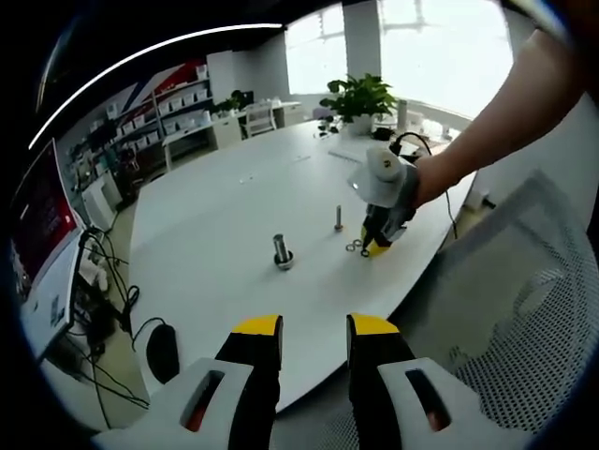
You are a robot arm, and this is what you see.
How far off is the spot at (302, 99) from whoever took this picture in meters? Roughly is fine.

3.5 m.

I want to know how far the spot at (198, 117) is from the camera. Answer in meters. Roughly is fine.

2.5 m.

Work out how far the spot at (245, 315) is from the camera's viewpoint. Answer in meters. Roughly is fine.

0.3 m.

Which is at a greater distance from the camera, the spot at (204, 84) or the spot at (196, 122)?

The spot at (204, 84).

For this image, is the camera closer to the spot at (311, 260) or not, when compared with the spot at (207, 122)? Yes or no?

Yes.

